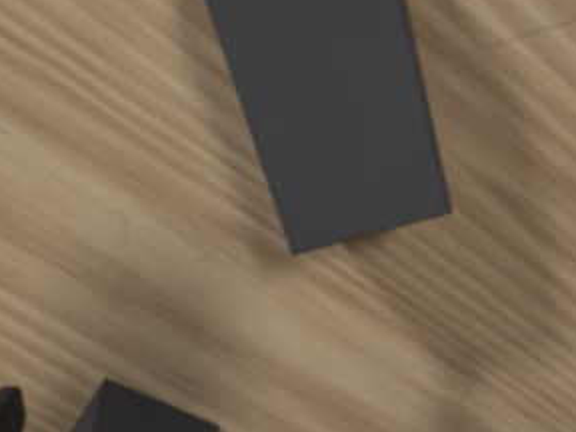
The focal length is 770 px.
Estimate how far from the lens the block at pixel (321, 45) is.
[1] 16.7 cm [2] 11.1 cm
[2] 11.1 cm
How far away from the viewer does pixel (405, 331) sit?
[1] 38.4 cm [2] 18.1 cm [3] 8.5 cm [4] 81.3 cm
[2] 18.1 cm
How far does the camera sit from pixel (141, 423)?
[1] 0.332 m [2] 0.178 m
[2] 0.178 m
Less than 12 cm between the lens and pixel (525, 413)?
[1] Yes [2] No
[2] No
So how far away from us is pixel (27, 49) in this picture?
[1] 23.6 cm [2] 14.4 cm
[2] 14.4 cm
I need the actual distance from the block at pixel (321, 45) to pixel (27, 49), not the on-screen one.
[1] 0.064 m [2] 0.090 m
[1] 0.064 m
